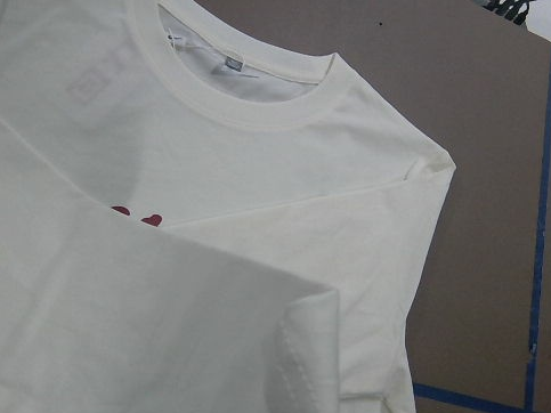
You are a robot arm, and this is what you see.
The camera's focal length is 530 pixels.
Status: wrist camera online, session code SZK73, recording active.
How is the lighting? Dim but fairly even
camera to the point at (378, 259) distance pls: around 448 millimeters
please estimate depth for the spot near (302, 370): around 174 millimeters
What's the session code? The session code is SZK73.
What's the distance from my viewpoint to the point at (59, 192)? around 333 millimeters
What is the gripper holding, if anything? No gripper visible
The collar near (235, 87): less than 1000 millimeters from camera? yep
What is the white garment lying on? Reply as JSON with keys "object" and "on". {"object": "white garment", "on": "brown surface"}
